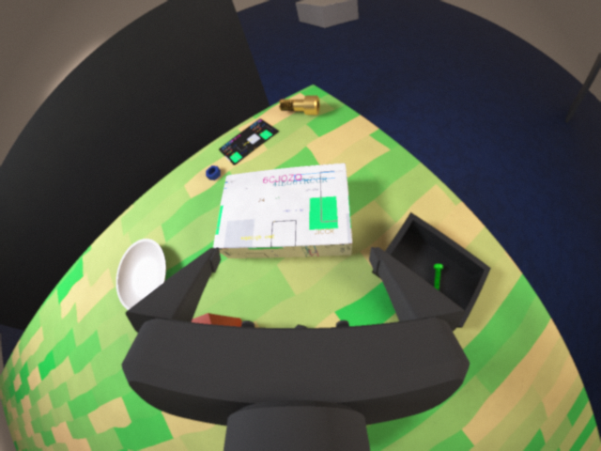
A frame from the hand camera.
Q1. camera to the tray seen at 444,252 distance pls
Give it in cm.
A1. It's roughly 21.6 centimeters from the lens.

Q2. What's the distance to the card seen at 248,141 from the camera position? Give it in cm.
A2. Roughly 33.9 centimeters from the viewpoint.

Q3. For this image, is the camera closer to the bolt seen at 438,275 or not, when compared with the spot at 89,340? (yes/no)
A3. yes

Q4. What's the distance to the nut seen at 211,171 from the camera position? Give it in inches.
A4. It's about 12.7 inches away.

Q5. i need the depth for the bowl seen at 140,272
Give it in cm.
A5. That's 27.6 centimeters.

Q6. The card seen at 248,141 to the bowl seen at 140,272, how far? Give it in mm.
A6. I'd say 248 millimeters.

